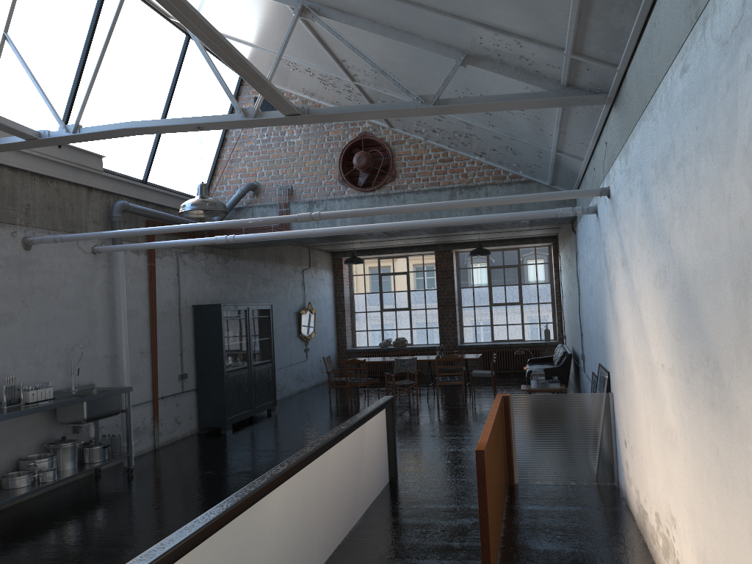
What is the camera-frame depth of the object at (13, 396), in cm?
751.2
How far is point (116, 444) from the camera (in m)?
8.702
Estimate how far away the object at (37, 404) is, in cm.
751.4
